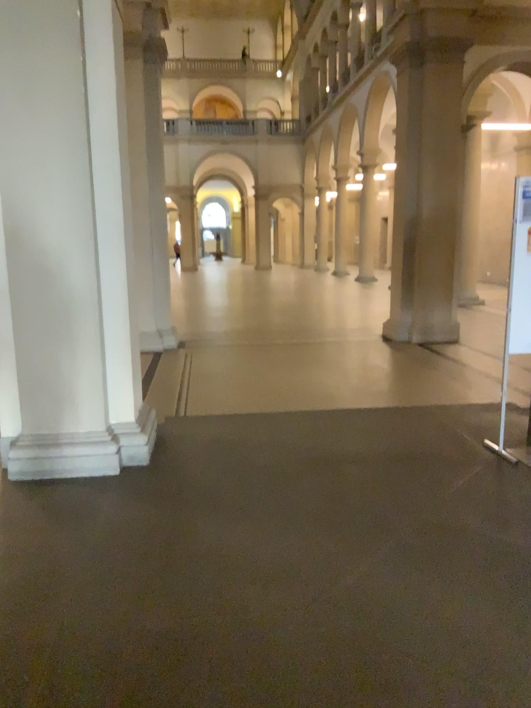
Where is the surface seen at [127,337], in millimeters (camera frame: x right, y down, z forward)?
(-992, -64, 4262)

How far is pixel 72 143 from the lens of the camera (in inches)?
147

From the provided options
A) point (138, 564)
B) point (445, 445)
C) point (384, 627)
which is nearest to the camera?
point (384, 627)

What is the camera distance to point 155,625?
2.40 metres

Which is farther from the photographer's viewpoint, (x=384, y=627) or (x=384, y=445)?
(x=384, y=445)

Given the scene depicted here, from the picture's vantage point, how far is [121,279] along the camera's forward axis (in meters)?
4.12

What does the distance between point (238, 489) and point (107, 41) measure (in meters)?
3.02

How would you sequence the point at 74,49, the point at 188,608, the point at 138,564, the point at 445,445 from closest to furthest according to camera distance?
the point at 188,608, the point at 138,564, the point at 74,49, the point at 445,445

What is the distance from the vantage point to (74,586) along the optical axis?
2668mm

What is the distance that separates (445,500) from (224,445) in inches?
67.2

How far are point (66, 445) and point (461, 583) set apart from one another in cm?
267

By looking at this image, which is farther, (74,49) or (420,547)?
(74,49)

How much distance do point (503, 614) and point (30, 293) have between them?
126 inches

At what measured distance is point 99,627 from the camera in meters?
2.38

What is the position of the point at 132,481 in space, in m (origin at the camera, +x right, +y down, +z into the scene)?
(-0.86, 0.88, 3.85)

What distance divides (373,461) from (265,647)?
205 centimetres

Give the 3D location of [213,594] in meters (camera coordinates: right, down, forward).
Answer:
(-0.23, 1.10, 2.61)

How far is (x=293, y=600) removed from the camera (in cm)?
256

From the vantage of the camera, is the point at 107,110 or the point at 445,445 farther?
the point at 445,445

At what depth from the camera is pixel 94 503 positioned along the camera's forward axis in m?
3.53

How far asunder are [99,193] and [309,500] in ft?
7.79

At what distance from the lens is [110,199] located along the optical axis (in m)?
3.91

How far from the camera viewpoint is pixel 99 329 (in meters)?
4.02
